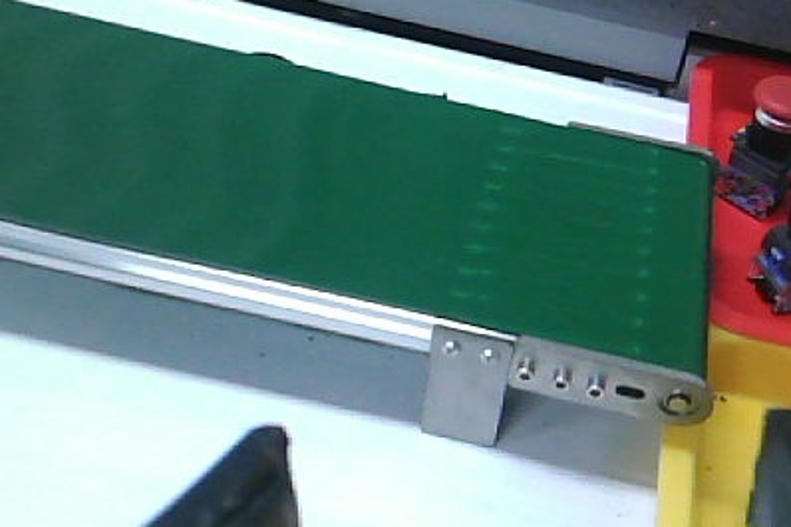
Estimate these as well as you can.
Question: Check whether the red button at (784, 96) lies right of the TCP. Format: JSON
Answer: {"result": true}

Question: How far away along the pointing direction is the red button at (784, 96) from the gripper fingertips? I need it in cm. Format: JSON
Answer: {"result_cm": 42.3}

